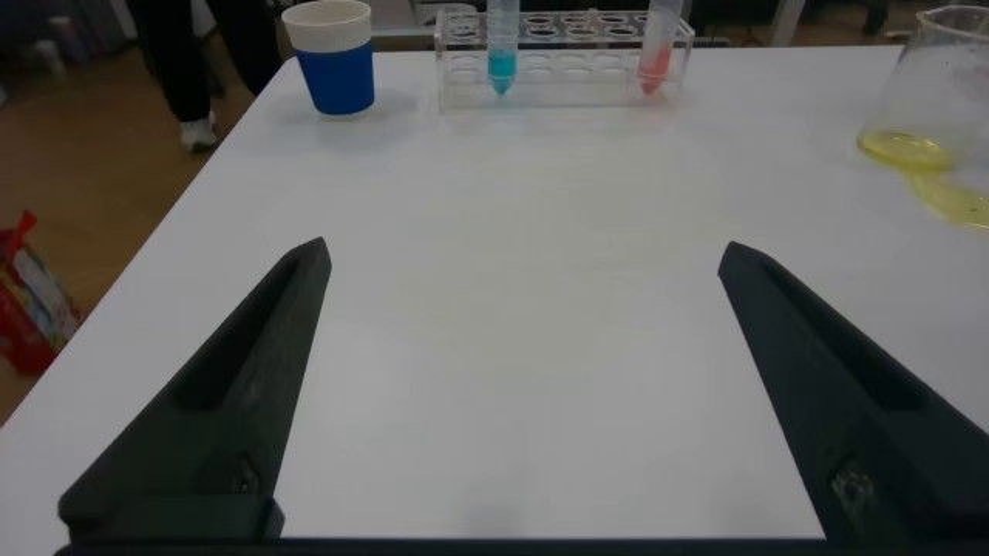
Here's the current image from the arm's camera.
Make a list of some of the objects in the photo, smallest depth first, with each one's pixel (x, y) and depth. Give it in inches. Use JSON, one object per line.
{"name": "glass beaker", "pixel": [934, 105], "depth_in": 14.7}
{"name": "blue and white cup", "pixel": [331, 40], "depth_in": 16.5}
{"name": "plastic centrifuge tube", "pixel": [498, 31], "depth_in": 17.7}
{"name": "plastic centrifuge tube", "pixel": [646, 67], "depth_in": 18.7}
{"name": "clear test tube rack", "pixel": [587, 57], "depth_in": 22.9}

